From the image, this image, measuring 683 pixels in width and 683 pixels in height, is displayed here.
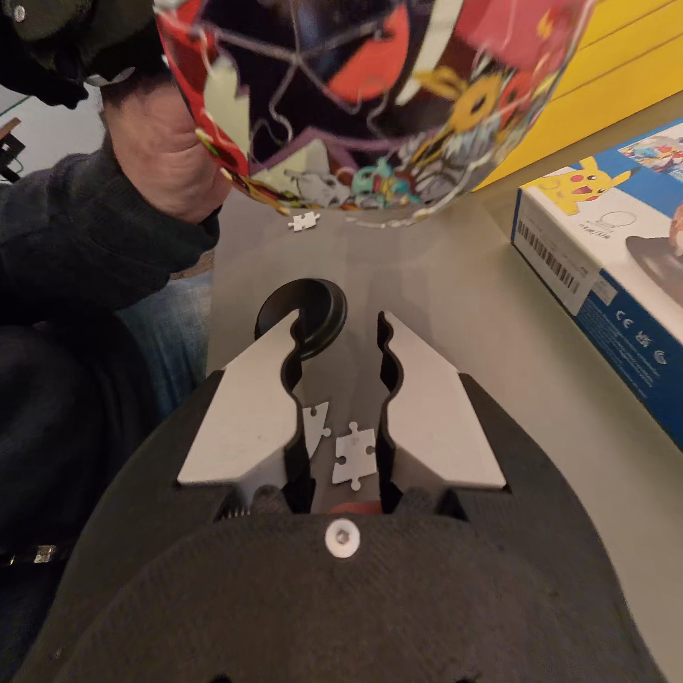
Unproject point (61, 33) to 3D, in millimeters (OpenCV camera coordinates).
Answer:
(-105, -116, 108)

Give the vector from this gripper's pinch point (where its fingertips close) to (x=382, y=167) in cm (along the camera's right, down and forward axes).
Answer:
(1.0, -3.0, -7.8)

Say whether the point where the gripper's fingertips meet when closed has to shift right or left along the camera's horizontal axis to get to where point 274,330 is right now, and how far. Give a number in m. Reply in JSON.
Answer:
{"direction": "left", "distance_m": 0.027}

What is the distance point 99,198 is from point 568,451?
308 mm

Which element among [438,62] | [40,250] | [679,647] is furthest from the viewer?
[40,250]

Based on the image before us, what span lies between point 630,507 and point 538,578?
0.459 ft

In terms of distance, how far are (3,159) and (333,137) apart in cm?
318.8

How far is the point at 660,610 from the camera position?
0.115 meters

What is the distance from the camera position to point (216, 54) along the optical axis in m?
0.060

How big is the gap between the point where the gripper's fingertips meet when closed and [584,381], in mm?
144

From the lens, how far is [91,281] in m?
0.227

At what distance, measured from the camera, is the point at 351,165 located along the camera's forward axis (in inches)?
2.90

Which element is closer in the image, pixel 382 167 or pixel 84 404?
pixel 382 167

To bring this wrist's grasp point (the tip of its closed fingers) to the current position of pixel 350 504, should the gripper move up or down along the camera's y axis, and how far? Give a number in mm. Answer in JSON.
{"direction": "down", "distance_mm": 112}

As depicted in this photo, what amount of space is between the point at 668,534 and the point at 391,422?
0.495 ft

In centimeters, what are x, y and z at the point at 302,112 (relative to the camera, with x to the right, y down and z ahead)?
(-0.9, -5.1, 6.4)

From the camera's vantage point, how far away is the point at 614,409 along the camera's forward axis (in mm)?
153

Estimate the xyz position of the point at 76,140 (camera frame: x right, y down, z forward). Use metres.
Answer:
(-2.836, -2.148, 3.065)

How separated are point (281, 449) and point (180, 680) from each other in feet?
0.122

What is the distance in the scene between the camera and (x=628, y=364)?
150 mm

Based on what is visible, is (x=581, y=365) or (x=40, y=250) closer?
(x=581, y=365)

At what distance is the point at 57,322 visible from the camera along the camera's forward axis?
284 mm

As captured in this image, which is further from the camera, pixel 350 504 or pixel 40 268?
pixel 40 268

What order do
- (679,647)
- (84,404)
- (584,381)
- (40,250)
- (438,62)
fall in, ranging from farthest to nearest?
1. (84,404)
2. (40,250)
3. (584,381)
4. (679,647)
5. (438,62)

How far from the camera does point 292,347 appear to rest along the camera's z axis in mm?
104

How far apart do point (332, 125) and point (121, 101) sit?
143 mm

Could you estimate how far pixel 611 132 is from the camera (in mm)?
251
